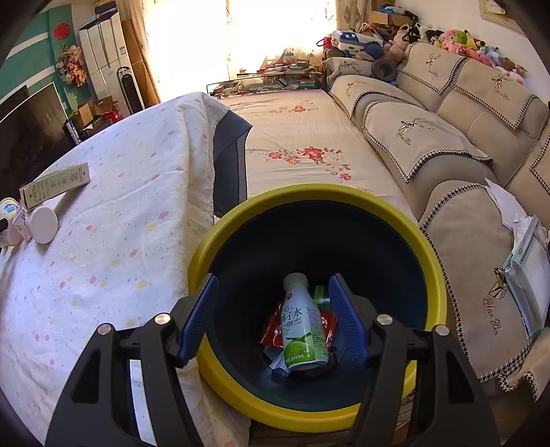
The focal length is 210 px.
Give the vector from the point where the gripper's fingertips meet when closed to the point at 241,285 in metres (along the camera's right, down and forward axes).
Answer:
(-0.038, 0.036, 0.114)

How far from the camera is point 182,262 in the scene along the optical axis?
13.4 cm

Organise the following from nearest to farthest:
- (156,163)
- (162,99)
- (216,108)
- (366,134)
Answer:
1. (156,163)
2. (216,108)
3. (366,134)
4. (162,99)

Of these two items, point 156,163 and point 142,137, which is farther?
point 142,137

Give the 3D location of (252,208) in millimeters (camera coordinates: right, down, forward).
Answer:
(-20, -17, 214)

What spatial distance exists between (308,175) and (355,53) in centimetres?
153.0

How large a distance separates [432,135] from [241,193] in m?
0.818

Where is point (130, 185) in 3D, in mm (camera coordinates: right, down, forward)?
(-154, -42, 187)

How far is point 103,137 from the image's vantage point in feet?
0.923

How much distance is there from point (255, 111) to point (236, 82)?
870mm

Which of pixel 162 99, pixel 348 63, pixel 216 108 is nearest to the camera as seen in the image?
pixel 216 108

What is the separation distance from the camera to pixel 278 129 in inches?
51.40

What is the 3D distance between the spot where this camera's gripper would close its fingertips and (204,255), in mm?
81

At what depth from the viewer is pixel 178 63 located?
1.831 metres

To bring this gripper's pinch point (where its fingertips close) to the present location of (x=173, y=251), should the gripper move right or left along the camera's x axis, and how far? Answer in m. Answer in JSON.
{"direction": "left", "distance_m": 0.070}

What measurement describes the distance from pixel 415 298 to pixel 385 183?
86.7 centimetres

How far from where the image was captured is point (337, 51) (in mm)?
1442

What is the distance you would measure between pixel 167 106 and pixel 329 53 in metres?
2.051

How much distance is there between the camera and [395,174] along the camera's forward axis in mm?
850

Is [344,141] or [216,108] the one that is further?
[344,141]

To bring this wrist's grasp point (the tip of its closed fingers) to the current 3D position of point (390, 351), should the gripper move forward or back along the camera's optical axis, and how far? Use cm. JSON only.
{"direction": "back", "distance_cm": 7.5}

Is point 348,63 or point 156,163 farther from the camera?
point 348,63

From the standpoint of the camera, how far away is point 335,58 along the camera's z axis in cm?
140.4

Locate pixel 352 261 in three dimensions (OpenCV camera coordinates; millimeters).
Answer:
(98, 44, 245)

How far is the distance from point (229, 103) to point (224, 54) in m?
0.858

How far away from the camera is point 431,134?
25.59 inches

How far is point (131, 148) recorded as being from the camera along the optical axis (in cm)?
24.1
